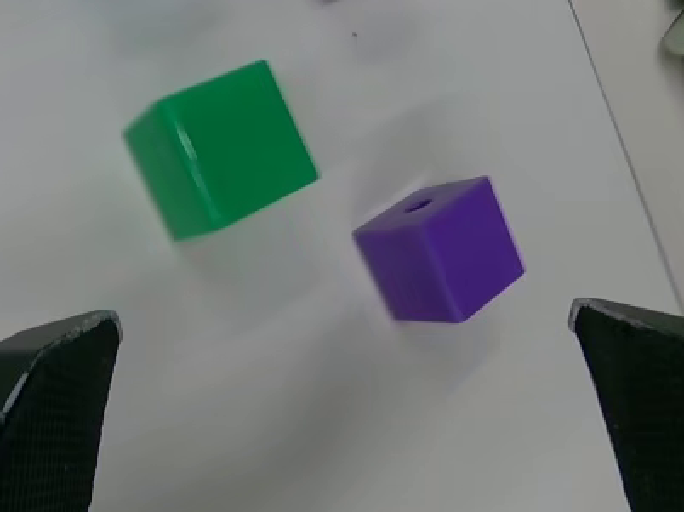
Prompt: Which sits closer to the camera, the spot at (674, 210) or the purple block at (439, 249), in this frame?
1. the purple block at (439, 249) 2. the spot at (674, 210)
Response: 1

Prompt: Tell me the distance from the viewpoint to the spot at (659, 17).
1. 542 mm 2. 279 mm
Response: 2

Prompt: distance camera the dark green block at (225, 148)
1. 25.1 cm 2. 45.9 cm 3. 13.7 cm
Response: 3

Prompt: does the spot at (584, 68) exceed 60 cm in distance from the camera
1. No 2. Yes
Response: 1

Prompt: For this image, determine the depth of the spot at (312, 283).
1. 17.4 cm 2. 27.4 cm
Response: 1

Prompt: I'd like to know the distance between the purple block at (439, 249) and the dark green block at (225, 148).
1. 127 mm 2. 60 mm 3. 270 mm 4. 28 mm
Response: 2

